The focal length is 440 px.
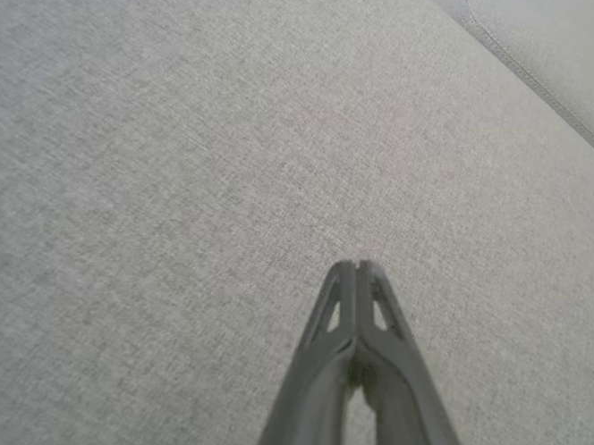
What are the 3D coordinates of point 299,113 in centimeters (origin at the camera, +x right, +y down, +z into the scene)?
(0.1, -4.8, 19.5)

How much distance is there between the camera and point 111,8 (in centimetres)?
18.2

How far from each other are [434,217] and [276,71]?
0.099m

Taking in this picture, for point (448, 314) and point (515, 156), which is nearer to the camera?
point (448, 314)

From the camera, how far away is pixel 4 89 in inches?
5.74

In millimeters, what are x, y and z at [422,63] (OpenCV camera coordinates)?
(80, -102, 275)

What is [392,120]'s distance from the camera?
223 mm

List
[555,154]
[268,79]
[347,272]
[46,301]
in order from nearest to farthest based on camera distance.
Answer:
1. [347,272]
2. [46,301]
3. [268,79]
4. [555,154]

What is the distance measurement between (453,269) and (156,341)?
125 millimetres

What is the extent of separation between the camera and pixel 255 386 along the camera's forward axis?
133mm

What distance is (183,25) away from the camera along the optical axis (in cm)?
19.3

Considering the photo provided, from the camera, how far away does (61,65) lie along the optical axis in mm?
159

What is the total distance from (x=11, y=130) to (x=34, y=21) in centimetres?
4.9

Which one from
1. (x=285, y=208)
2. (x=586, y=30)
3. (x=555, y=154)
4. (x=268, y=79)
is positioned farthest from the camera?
(x=586, y=30)

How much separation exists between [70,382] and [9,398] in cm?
1.3

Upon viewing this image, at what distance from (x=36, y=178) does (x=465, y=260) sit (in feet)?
0.545

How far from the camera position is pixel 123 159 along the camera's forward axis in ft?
0.492

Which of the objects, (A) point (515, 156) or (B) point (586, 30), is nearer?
(A) point (515, 156)

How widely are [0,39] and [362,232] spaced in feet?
0.463

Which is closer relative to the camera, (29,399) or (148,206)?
(29,399)

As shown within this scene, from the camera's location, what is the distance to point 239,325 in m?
0.139

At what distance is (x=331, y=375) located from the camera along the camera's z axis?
0.070 metres

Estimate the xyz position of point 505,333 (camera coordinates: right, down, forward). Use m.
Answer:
(0.092, 0.049, 0.183)
